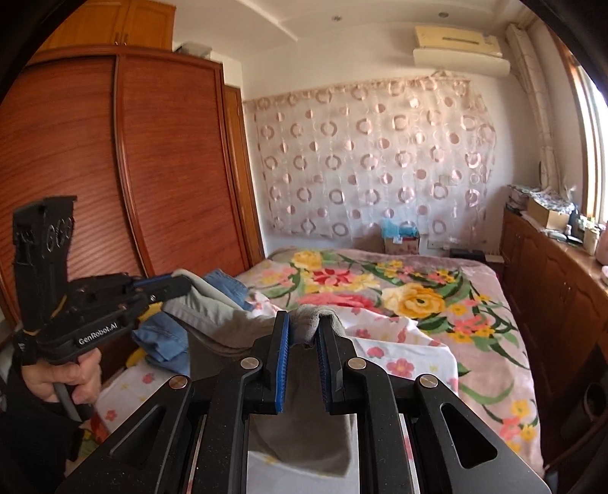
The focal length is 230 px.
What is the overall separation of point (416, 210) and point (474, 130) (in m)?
0.927

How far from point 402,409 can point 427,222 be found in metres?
2.146

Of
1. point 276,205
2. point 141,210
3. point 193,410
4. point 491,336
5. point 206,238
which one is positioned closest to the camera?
point 193,410

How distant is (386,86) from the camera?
153.5cm

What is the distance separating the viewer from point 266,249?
2687 millimetres

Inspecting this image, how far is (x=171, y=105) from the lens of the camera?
0.849 meters

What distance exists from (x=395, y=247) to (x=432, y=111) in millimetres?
1210

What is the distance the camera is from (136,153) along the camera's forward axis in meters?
0.745

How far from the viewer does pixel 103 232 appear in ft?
2.206

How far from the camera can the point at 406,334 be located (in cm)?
50.0

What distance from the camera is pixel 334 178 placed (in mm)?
2067

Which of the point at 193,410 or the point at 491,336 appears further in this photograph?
the point at 491,336

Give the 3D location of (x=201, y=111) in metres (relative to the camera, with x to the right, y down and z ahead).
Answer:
(-0.538, -0.813, 1.038)

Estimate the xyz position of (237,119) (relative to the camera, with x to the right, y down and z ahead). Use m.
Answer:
(-0.628, -1.394, 2.008)

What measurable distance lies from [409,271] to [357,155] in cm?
117.7

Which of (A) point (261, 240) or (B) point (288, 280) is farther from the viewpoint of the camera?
(A) point (261, 240)

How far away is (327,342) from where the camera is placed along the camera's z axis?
0.308 feet
